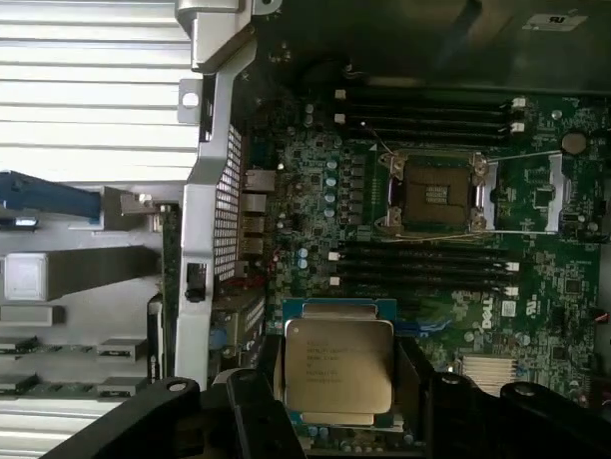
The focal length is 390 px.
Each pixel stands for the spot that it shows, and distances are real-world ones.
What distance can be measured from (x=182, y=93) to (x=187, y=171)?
0.163 metres

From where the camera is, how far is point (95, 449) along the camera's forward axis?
0.229ft

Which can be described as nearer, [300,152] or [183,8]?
[183,8]

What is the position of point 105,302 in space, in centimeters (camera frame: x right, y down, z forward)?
(-18.8, 6.9, 36.6)

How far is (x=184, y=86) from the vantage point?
0.217 metres

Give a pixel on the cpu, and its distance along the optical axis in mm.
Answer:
(339, 365), 134 mm

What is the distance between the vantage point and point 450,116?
34.0 centimetres

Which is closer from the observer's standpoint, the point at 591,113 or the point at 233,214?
the point at 233,214

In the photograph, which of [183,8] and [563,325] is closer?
[183,8]

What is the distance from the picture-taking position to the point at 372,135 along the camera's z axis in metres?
0.344

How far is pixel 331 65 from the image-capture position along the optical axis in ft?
1.037

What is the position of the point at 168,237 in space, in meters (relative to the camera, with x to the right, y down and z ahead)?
(-0.102, 0.006, 0.293)

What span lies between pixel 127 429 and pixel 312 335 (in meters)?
0.071

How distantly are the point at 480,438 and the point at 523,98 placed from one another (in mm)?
345

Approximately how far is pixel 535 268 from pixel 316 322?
0.921ft

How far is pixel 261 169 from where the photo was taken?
32.5cm

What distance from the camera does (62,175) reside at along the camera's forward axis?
379mm

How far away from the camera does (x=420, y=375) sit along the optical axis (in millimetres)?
110
